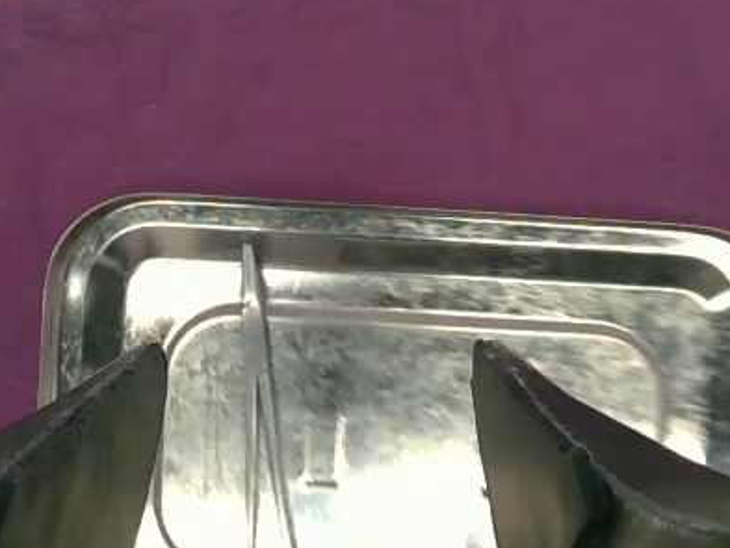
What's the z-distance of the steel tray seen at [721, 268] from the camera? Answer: 24.3 centimeters
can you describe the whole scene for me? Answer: a shiny metal tray with rounded corners sits on a plain purple surface. a thin metal tool lies inside it toward the left, and two dark gripper fingers reach in from the bottom corners.
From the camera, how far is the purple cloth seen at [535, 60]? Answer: 24.0 centimeters
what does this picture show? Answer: a robot's gripper fingers over a shiny metal tray that has a slim metal tool in it.
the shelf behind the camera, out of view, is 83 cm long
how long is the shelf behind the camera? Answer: it's 83 cm long.
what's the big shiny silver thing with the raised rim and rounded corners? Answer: it's a metal tray.
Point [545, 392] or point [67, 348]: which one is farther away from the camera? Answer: Point [67, 348]
